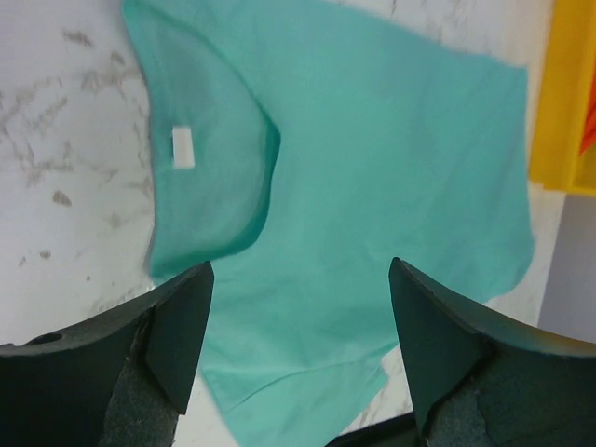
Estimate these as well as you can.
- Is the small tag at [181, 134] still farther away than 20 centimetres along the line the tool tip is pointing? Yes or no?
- no
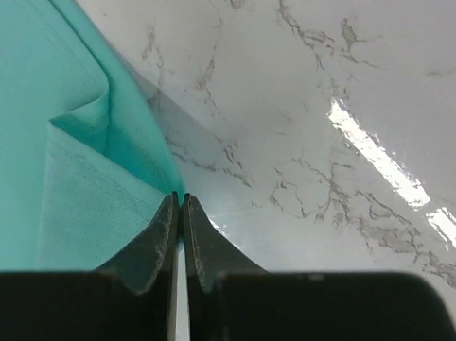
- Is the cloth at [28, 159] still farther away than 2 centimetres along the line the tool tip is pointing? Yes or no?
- yes
